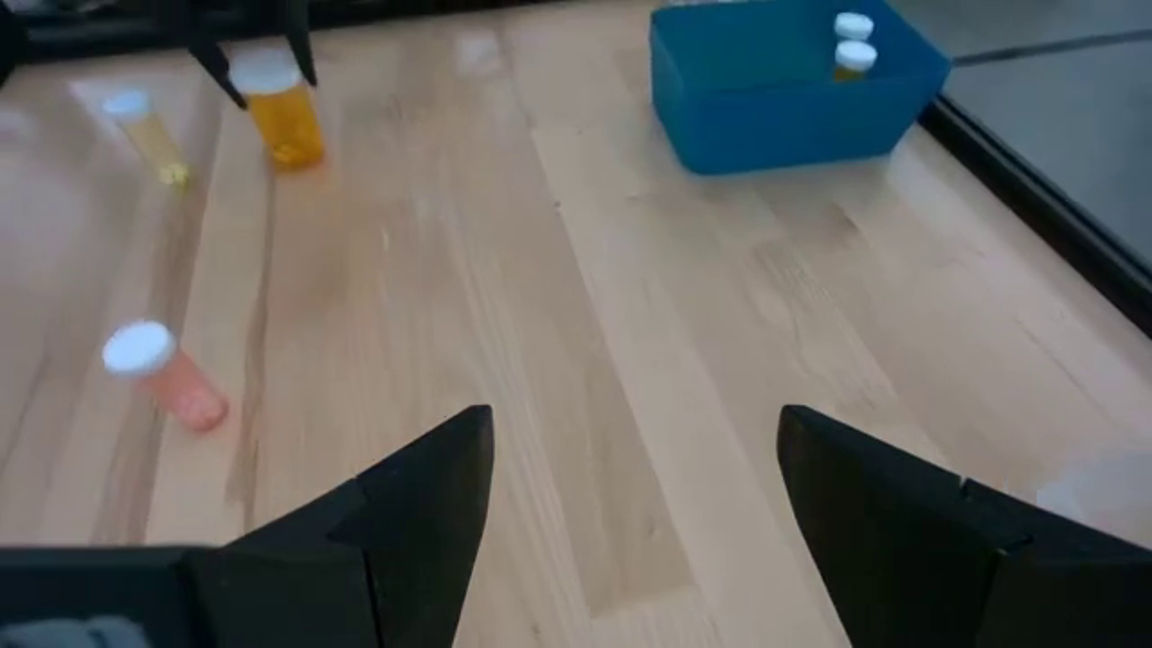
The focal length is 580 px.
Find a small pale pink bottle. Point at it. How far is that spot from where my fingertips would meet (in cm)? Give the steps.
Where the fingertips would meet: pixel (634, 426), depth ≈ 10.9 cm
Small pale pink bottle: pixel (146, 359), depth ≈ 24.8 cm
Forward = object depth − fingertip depth = 24.8 − 10.9 = 13.9 cm
Right of the fingertips ≈ -19.6 cm
Down from the fingertips ≈ -0.5 cm
Total distance = √(forward² + right² + down²) = √(13.9² + (-19.6)² + (-0.5)²) = 24.0 cm
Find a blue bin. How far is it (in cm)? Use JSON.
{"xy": [758, 110], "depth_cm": 37.5}
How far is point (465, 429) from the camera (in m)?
0.092
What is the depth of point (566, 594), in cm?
24.6
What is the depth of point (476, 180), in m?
0.414
